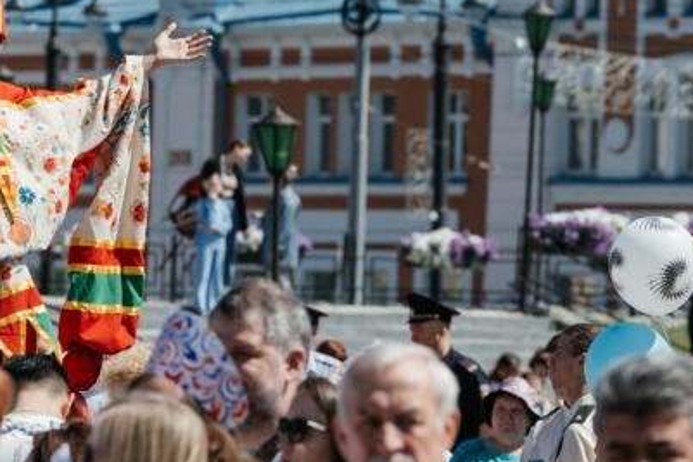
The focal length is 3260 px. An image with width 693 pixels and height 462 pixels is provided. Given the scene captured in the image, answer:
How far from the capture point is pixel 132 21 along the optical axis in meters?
57.5

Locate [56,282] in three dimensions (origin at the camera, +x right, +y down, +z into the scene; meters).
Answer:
(-4.31, 0.77, 48.33)

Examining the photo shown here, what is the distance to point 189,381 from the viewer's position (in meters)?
7.35

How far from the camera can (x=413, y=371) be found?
6.41 meters

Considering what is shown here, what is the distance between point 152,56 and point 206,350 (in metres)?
4.16

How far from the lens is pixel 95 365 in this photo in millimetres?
11595

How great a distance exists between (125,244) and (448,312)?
2075mm

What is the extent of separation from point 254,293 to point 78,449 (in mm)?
556

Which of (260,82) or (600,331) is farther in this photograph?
(260,82)

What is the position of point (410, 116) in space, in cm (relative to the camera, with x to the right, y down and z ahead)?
(110, -196, 5618)

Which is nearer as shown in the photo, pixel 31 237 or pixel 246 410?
pixel 246 410

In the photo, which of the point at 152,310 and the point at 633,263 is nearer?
the point at 633,263

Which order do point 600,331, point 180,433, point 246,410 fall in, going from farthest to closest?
point 600,331, point 246,410, point 180,433

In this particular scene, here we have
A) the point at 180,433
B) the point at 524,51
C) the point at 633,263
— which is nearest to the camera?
the point at 180,433

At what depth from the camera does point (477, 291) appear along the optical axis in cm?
4699

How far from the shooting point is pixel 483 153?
2188 inches

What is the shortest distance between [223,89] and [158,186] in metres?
2.12

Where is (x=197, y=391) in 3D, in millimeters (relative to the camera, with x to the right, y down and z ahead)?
(-335, 362, 7344)

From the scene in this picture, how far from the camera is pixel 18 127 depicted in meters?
11.7

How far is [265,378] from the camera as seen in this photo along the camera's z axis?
7.54 m

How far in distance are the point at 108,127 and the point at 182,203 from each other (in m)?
17.5

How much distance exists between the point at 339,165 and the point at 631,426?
167ft

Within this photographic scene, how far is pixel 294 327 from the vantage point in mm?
7566
